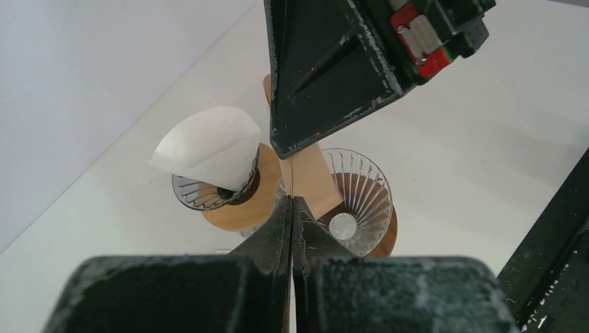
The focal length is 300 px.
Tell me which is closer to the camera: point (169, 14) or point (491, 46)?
point (491, 46)

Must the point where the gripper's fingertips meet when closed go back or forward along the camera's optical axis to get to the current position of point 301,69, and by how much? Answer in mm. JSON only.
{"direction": "back", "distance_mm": 29}

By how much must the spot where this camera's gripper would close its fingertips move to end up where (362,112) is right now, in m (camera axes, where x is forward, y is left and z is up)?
(-0.042, -0.025, 0.037)

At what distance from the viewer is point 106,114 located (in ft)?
2.07

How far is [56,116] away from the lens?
0.57m

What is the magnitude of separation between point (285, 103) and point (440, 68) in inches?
2.67

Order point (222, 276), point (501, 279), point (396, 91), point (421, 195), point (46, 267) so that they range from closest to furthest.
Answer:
point (222, 276), point (396, 91), point (501, 279), point (421, 195), point (46, 267)

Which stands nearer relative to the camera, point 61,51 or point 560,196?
point 560,196

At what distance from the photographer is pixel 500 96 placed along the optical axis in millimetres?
428

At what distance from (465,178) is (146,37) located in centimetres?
64.0

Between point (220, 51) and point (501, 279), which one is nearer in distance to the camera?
point (501, 279)

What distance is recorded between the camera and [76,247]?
56.6 cm

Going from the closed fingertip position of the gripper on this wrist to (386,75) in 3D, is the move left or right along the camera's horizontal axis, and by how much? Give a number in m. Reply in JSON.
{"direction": "right", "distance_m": 0.029}

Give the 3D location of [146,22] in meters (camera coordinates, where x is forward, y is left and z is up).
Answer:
(0.596, 0.300, 0.292)

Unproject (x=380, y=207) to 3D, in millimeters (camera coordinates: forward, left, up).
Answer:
(248, -71, -34)

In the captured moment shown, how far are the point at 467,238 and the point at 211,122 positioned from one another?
1.104 feet

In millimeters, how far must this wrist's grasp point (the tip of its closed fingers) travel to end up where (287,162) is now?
27

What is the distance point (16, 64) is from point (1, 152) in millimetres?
166

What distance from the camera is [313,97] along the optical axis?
12.3 cm

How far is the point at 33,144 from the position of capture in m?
0.57

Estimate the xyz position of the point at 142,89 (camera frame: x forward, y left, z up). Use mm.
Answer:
(656, 339, 173)

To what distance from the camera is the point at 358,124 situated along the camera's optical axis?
1.591 feet

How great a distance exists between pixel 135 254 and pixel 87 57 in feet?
1.24

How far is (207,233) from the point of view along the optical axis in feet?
1.59

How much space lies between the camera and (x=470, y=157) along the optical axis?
404 mm

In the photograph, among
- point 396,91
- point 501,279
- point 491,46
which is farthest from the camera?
point 491,46

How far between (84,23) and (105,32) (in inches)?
1.40
